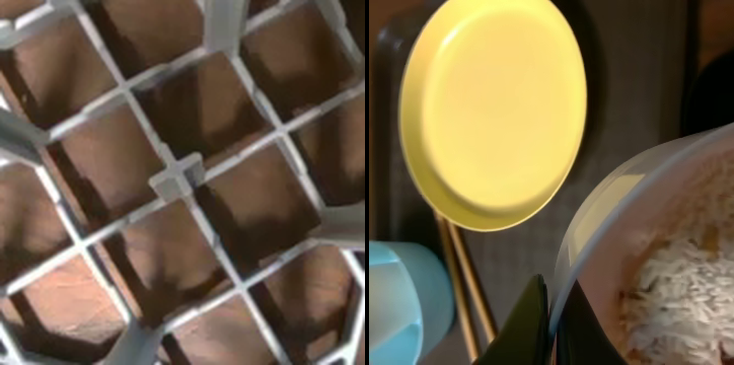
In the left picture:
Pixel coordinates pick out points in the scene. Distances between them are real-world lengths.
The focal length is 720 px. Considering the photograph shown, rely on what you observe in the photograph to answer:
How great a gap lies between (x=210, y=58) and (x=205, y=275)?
0.254 ft

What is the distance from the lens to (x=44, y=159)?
0.257 meters

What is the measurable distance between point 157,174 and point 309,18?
78 mm

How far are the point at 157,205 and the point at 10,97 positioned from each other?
6.5 centimetres

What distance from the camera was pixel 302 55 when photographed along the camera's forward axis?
0.841 ft

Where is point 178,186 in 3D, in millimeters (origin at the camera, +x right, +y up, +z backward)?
(0, -1, -245)

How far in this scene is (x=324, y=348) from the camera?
25.2cm

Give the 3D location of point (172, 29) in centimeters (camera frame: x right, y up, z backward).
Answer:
(-0.2, 5.4, -26.0)

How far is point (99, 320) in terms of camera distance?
0.257m

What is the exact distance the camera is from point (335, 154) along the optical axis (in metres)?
0.256

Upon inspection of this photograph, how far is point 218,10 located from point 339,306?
0.115m

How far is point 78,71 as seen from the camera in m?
0.260

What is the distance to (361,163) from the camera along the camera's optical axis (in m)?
0.255

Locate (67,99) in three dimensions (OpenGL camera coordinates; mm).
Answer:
(-39, 29, -261)

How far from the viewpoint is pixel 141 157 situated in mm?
259

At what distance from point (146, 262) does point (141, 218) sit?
1.6 cm

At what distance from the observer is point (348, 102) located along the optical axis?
0.255 metres
